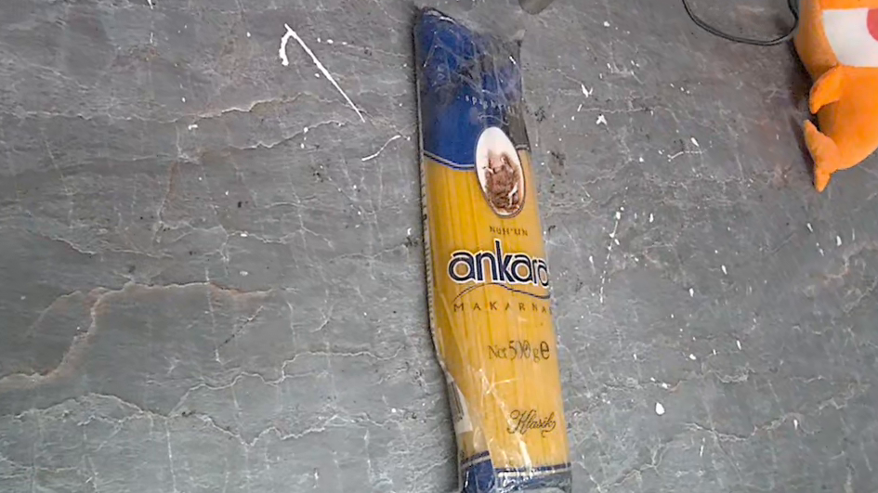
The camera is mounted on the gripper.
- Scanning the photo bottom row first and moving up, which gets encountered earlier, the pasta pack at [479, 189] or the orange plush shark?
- The pasta pack
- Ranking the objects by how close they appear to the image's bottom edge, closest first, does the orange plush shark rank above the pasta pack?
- No
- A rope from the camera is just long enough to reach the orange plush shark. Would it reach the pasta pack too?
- Yes
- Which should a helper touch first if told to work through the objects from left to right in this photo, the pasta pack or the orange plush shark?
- The pasta pack
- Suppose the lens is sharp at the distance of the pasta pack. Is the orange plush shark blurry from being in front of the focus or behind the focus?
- Behind the focus
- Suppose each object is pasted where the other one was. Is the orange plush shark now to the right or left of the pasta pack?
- Left
